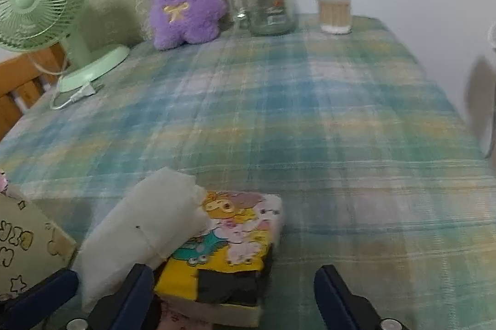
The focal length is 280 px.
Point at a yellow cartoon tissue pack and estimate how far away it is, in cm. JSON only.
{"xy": [213, 279], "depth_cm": 12.6}
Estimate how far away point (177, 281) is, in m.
0.128
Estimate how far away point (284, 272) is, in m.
0.154
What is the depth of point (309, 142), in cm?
21.8
